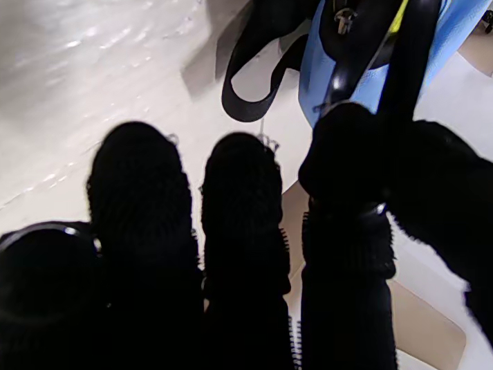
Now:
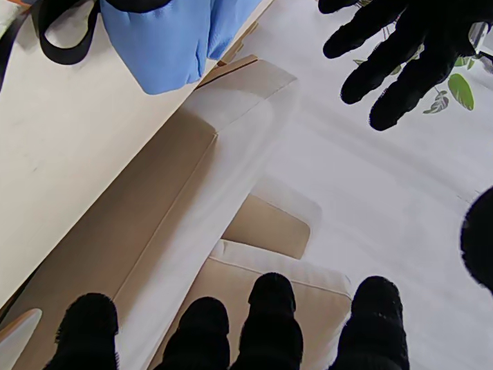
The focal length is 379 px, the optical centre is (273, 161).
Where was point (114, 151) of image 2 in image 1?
hidden
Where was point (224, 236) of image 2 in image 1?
hidden
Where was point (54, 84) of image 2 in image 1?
[209, 121]
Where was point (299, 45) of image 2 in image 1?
[449, 109]
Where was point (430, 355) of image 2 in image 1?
out of view
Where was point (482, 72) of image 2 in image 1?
out of view
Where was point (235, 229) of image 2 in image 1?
hidden
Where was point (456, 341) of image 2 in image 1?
out of view
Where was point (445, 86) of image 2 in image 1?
out of view
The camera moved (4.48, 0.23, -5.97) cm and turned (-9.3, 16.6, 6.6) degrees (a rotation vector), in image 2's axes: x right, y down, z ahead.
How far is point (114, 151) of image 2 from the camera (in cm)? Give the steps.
Same point in image 1: hidden, so can't triangulate
Depth by eye ≈ 42.5 cm
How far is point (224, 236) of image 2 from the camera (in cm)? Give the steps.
Same point in image 1: hidden, so can't triangulate
Depth by eye ≈ 55.2 cm
